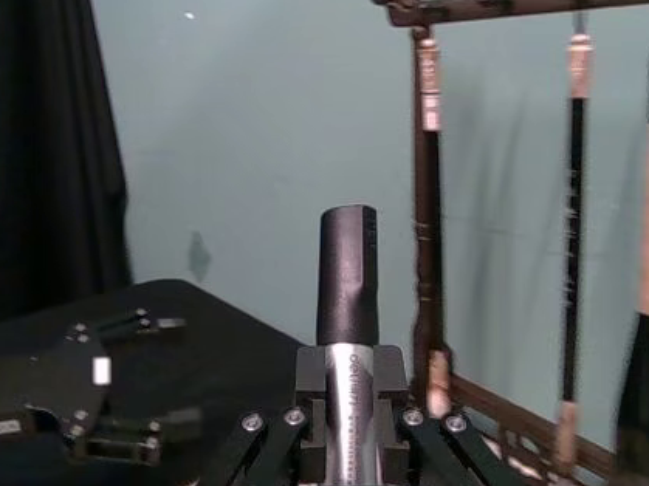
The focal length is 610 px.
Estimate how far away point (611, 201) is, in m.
0.397
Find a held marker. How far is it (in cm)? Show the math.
Location: (347, 260)
Edge pixels: (321, 346), (374, 345)
Apparent size = √((374 − 321)² + (346 − 345)²) = 53 px
Real size ≈ 1.4 cm
Distance = focal length × real size ÷ apparent size = 610 × 1.4 ÷ 53 = 16.1 cm
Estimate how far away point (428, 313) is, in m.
0.385
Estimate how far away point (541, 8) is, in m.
0.296
